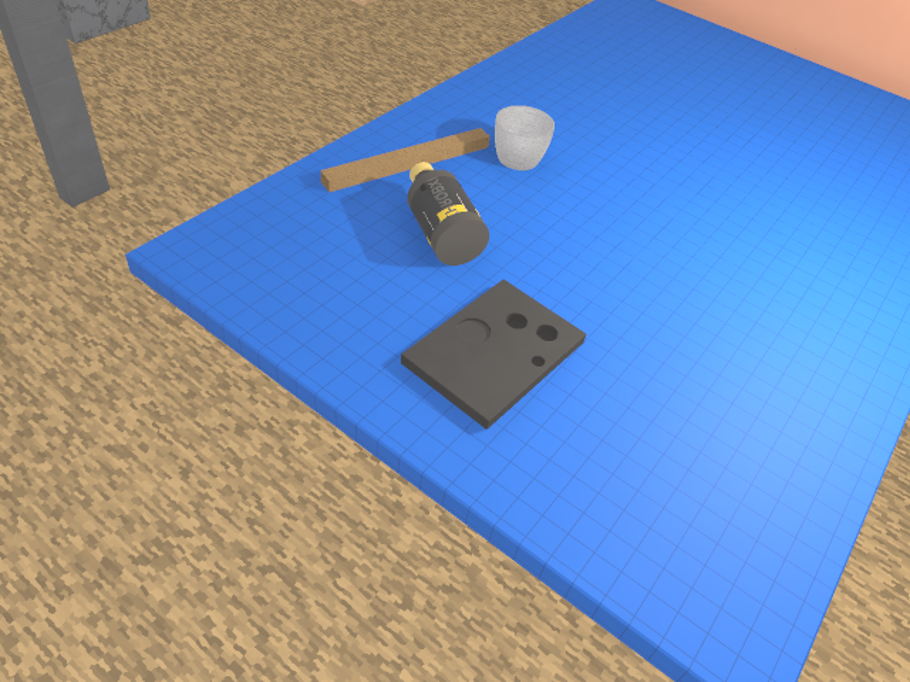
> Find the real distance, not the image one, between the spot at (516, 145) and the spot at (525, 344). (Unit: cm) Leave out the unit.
32.2
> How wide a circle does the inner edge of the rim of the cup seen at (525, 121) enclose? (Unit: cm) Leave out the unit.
7.4
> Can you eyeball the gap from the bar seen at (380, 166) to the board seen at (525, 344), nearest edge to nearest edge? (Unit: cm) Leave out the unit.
23.8
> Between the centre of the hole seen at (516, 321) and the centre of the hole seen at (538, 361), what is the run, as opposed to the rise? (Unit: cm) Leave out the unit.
5.7
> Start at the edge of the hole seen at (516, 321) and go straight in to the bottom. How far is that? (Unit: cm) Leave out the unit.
1.3
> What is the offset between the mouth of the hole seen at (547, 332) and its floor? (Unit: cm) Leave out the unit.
1.3
